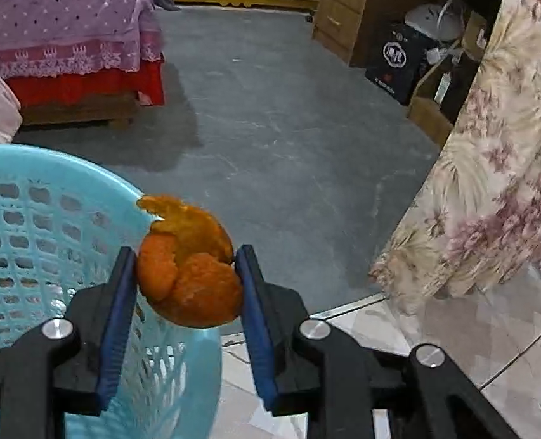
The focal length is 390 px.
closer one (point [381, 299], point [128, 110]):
Point [381, 299].
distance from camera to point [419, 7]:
1.603 m.
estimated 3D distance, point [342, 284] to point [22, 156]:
0.746 m.
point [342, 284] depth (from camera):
0.855 m.
